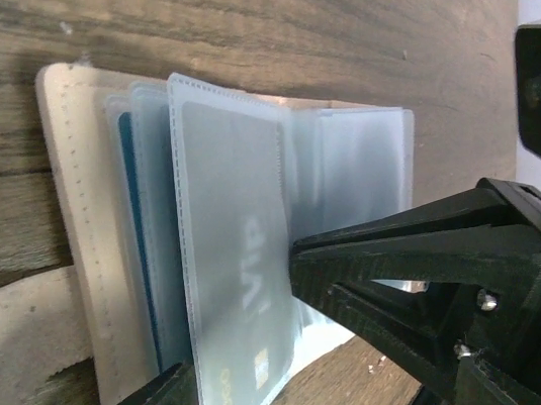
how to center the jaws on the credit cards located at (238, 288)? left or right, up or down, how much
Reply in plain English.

Shift it 2.5 cm to the left and 1.3 cm up.

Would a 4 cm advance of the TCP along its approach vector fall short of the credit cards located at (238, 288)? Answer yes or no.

no

